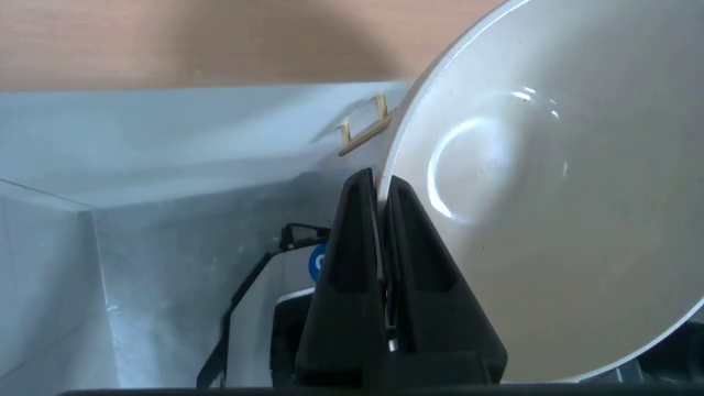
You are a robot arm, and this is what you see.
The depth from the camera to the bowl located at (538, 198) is 0.177m.
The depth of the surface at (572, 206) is 0.174m.
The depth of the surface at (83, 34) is 0.131m.
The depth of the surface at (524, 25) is 0.130m.
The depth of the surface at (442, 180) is 0.165m.
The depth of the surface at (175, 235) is 0.816m.
